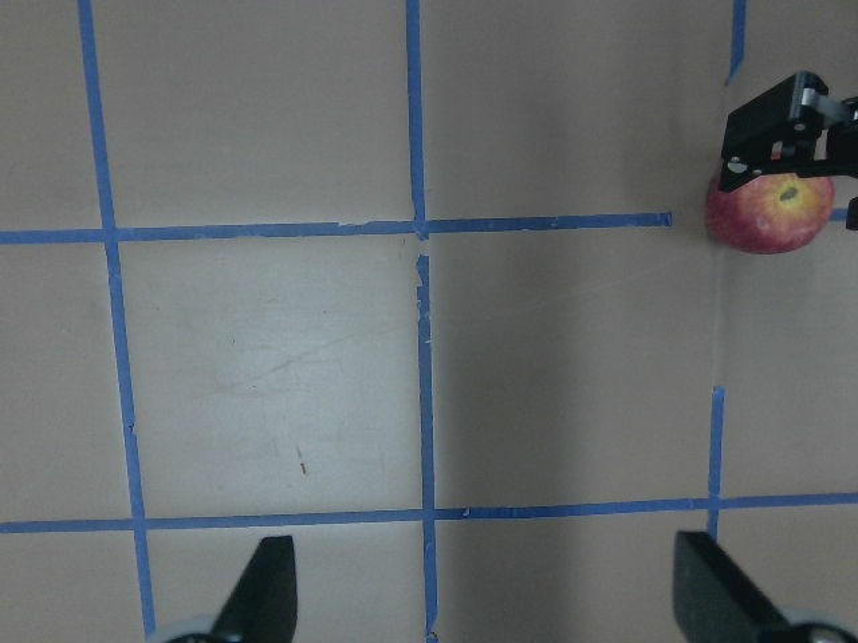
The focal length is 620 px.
remaining gripper advance to the red apple - 11 in.
the red apple left-right relation to gripper - Right.
Image up/down needed from the tool axis for the red apple - Up.
